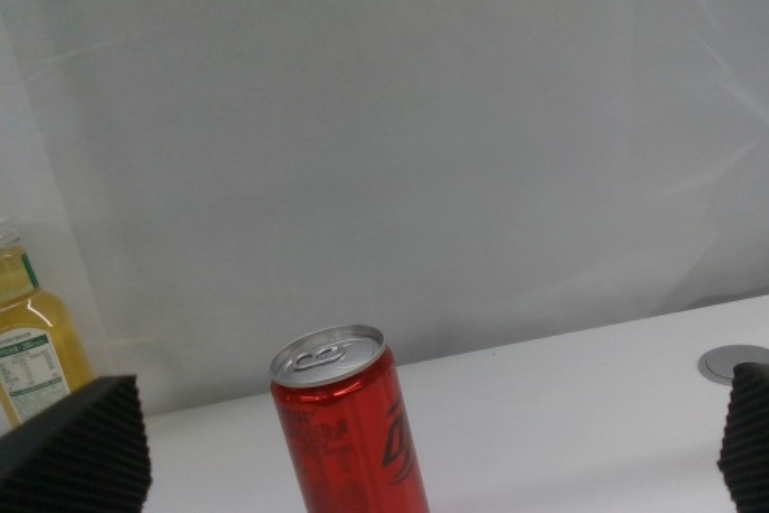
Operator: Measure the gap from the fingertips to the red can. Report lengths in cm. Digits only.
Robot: 18.1
